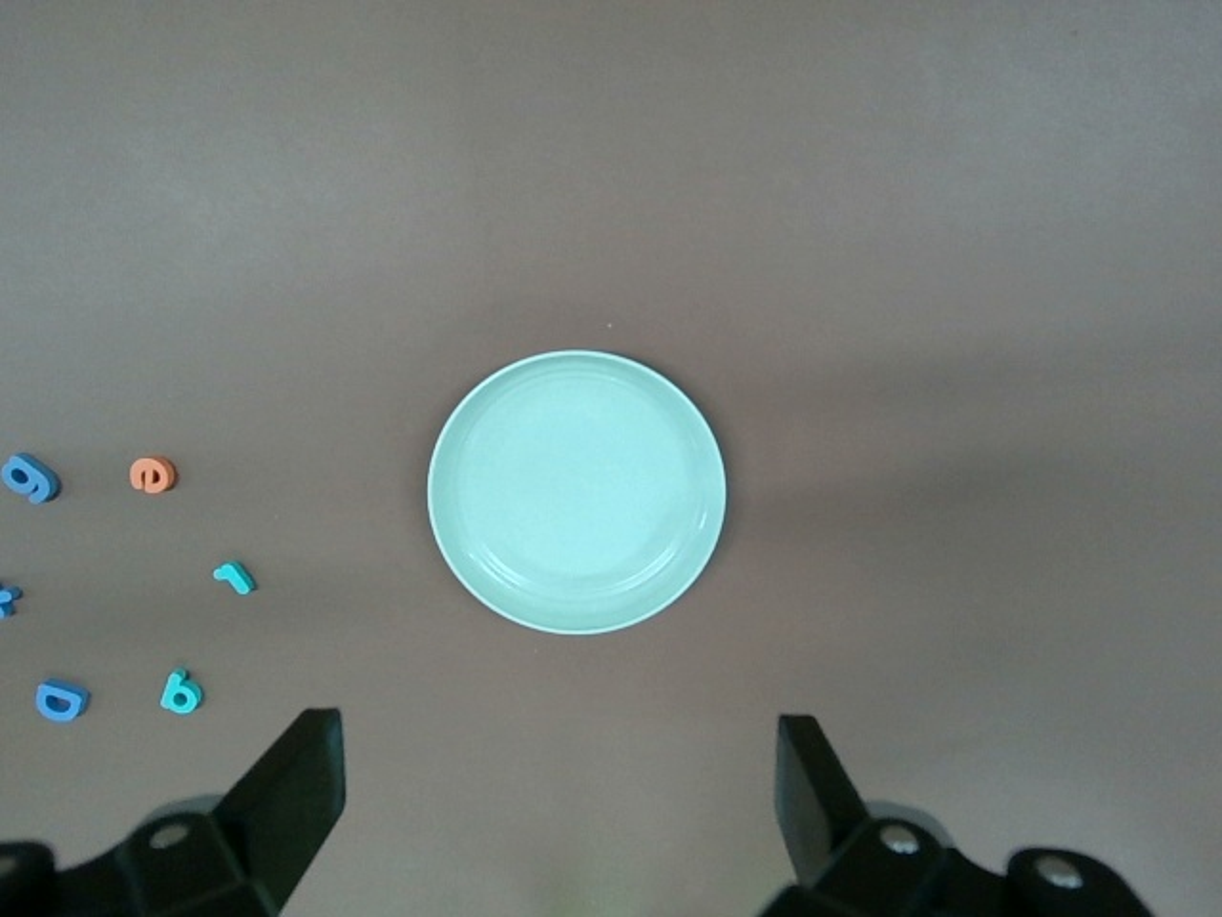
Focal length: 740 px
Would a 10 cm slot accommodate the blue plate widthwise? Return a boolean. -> false
